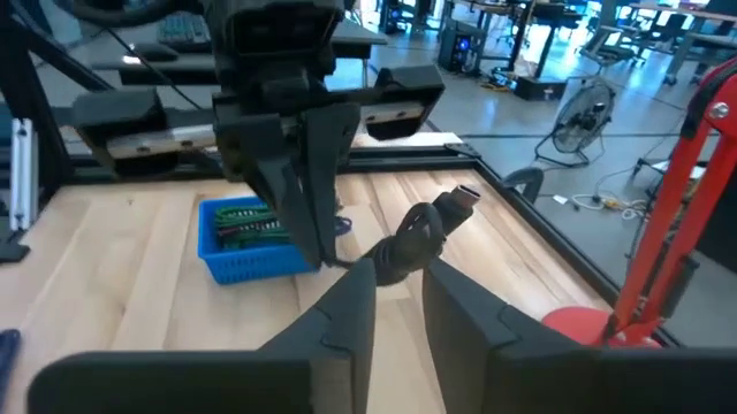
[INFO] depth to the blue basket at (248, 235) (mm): 462
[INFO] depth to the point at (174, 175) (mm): 612
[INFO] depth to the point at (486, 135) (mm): 3319
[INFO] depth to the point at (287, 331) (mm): 64
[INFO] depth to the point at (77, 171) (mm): 584
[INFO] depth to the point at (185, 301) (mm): 415
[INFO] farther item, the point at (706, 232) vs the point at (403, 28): point at (403, 28)
